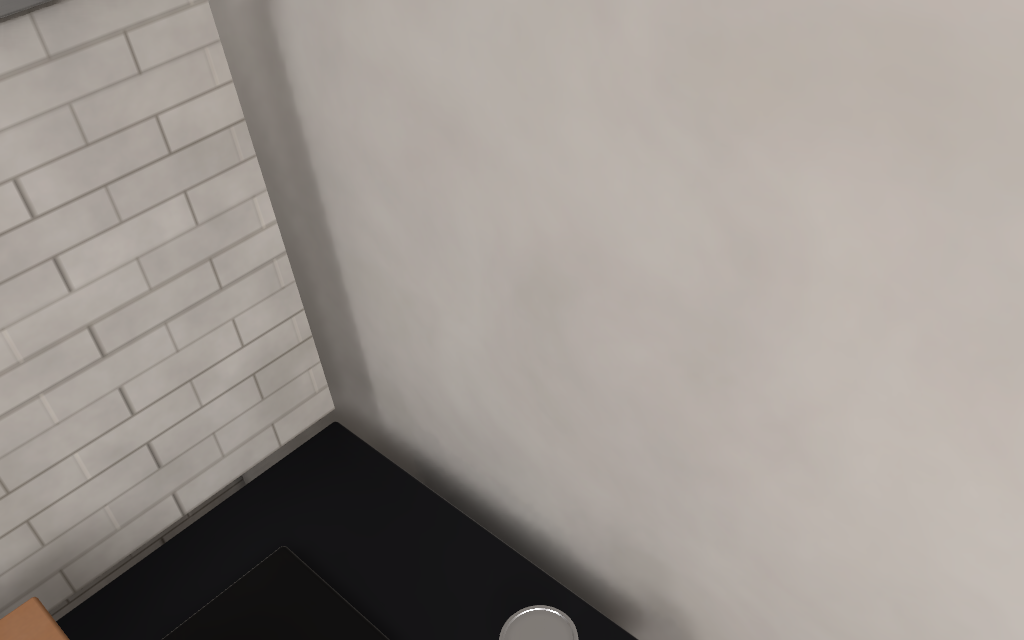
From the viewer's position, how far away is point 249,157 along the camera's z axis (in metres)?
1.401

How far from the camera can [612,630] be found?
4.451 feet

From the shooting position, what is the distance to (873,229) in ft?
2.701

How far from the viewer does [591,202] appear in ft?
3.521

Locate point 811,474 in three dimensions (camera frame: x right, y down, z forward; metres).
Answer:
(0.340, 0.175, 1.050)

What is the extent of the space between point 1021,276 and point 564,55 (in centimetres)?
49.1

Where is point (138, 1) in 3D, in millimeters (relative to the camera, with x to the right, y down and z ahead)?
(-481, -410, 1192)

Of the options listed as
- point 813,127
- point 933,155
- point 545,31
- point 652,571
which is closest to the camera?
point 933,155

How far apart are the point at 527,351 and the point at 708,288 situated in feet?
1.292

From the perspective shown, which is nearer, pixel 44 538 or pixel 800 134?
pixel 800 134

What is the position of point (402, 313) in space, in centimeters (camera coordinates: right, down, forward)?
(-18.5, -1.1, 156.6)

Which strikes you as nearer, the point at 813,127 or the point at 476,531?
the point at 813,127

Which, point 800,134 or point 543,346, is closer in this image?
point 800,134

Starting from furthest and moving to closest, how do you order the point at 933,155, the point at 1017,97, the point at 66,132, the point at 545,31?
1. the point at 66,132
2. the point at 545,31
3. the point at 933,155
4. the point at 1017,97

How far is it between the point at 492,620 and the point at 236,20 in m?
1.002

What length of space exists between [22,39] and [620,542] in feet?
3.523

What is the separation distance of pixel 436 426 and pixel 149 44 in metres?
0.816

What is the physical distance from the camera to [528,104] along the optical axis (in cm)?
106.2

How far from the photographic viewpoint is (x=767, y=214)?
0.899 metres

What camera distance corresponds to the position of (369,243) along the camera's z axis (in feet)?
4.978

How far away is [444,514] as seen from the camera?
1558 millimetres

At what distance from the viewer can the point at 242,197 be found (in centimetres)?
141.9

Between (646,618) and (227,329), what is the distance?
0.829 metres
